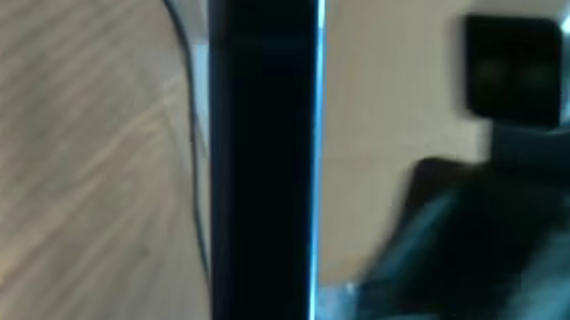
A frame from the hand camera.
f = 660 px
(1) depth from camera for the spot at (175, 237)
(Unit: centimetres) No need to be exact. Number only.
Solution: 42
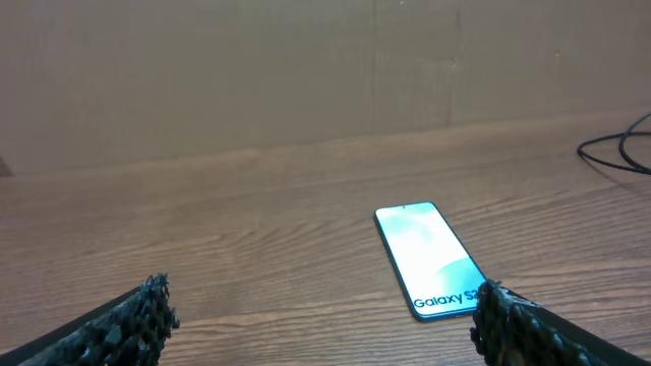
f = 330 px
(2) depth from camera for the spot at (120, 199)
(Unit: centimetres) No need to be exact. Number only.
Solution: 48
